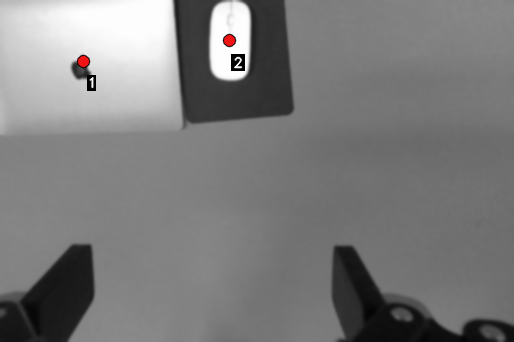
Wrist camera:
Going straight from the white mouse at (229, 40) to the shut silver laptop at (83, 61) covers 22.2 centimeters.
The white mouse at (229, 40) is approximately 6.0 centimeters in width.
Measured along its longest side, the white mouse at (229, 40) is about 11.2 centimeters.
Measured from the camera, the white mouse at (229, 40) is 58.1 centimeters away.
